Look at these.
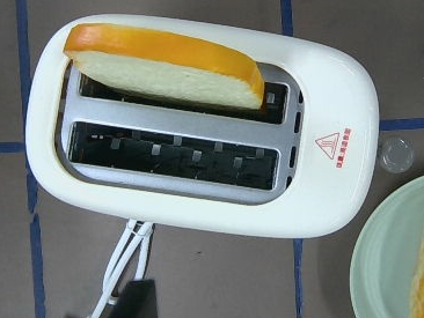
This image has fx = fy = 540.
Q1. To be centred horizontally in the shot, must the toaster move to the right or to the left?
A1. left

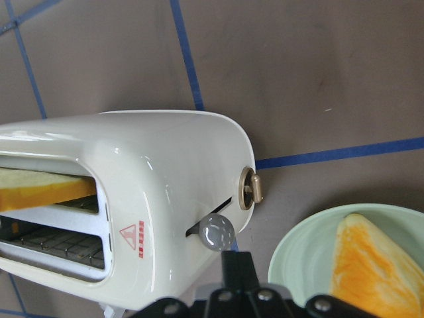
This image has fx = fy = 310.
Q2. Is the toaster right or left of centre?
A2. left

